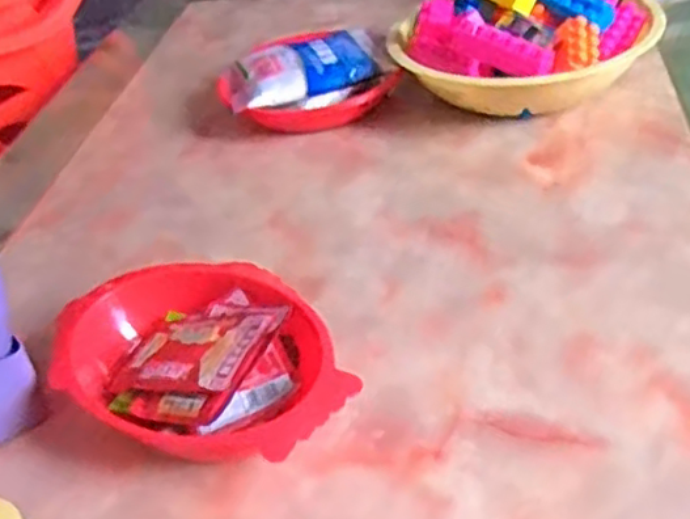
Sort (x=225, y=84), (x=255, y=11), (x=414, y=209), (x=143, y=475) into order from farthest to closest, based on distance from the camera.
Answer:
(x=255, y=11)
(x=225, y=84)
(x=414, y=209)
(x=143, y=475)

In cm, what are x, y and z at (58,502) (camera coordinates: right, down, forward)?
(-17.1, 14.5, 47.9)

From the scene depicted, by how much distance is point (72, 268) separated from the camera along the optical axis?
672mm

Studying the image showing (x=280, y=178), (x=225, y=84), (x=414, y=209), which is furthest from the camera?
(x=225, y=84)

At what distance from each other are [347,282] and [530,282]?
13.3cm

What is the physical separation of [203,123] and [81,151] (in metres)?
0.134

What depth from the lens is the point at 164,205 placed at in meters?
0.744

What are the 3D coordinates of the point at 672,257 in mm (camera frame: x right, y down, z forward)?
(231, -1, 576)

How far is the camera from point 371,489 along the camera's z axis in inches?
17.92

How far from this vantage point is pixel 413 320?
56.5 centimetres

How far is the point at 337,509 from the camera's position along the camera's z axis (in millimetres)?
449

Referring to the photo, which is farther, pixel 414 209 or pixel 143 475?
pixel 414 209

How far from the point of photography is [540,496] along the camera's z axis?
437mm

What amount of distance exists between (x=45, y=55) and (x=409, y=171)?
0.820 meters

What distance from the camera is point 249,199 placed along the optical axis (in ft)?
2.391

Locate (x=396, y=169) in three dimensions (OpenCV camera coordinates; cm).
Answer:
(4.6, -8.0, 72.8)

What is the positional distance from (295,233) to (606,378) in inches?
11.26

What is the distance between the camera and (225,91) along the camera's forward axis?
82.7cm

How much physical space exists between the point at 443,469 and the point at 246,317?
0.158 m

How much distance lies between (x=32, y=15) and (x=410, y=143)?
79.5 centimetres

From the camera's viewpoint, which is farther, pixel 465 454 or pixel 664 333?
pixel 664 333

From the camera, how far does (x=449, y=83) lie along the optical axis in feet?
2.441

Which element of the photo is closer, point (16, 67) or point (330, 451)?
point (330, 451)
